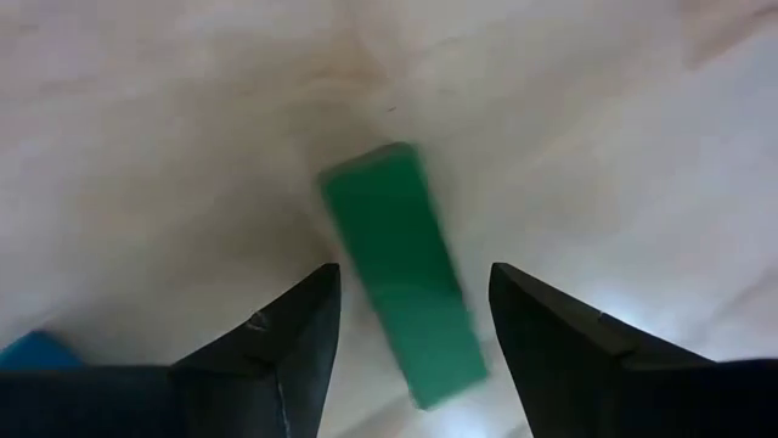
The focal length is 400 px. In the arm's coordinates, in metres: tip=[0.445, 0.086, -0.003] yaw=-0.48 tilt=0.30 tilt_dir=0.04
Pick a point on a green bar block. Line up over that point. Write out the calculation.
Green bar block: pixel (401, 269)
Going straight down, the gripper lands at: (425, 284)
Offset right in the picture: about -0.006 m
Offset up in the picture: about 0.006 m
Picture right, in the arm's axes = (cos(yaw), sin(yaw)) = (cos(-0.48), sin(-0.48)) = (0.887, -0.462)
Picture up, in the arm's axes = (-sin(yaw), cos(yaw)) = (0.462, 0.887)
Move = offset right * picture right + offset up * picture up = -0.006 * (0.887, -0.462) + 0.006 * (0.462, 0.887) = (-0.003, 0.008) m
Target = tip + move = (0.445, 0.086) + (-0.003, 0.008) = (0.442, 0.094) m
Length of the move = sqrt((-0.003)^2 + 0.008^2) = 0.009 m
Already lined up (within 0.02 m)? 0.009 < 0.02, so yes
